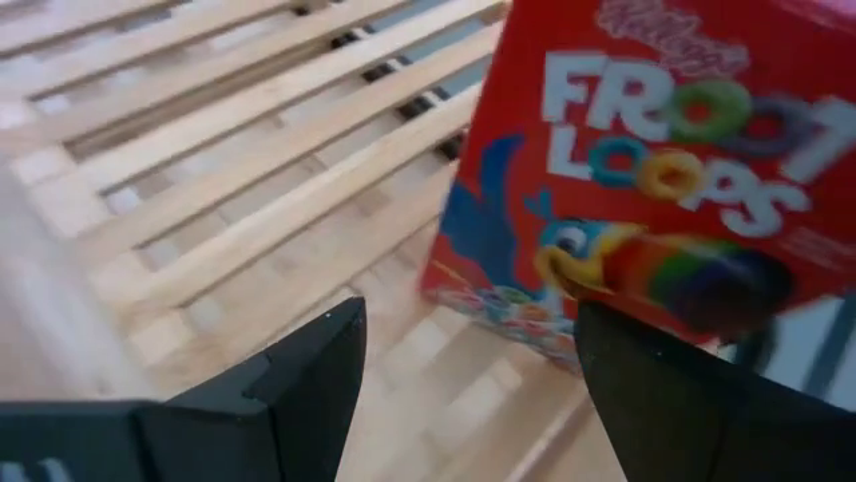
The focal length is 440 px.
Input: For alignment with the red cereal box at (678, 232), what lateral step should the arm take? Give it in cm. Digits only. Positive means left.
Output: -4.0
